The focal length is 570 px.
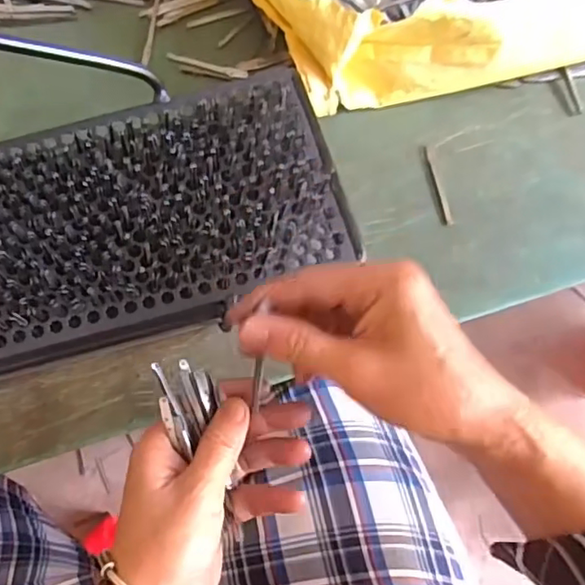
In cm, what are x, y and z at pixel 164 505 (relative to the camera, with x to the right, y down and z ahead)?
(-6.2, 10.3, 25.9)

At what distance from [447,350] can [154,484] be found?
0.150m

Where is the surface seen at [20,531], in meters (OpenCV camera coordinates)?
(-0.254, 0.225, 0.474)

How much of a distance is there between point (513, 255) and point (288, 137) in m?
0.193

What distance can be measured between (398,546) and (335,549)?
0.047 meters

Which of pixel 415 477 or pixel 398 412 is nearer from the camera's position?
pixel 398 412

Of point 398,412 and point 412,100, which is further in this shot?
point 412,100

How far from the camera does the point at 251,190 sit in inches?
14.87

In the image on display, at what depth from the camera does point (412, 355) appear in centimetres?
27.2

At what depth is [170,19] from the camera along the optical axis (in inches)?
19.05

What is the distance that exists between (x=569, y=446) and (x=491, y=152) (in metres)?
0.275

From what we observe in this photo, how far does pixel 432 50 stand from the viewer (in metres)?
0.469

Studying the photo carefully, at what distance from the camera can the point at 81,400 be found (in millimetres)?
376

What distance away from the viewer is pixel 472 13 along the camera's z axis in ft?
1.482

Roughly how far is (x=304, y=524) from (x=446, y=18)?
0.366m

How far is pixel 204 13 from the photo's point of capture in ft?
1.615

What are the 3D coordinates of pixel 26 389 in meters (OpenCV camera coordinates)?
(-0.190, 0.069, 0.371)

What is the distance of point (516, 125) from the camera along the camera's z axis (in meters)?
0.505

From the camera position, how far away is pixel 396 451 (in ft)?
1.529

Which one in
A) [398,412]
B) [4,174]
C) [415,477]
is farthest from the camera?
[415,477]

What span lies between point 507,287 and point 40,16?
426mm

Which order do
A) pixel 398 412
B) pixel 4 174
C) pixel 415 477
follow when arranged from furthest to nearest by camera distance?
pixel 415 477 → pixel 4 174 → pixel 398 412
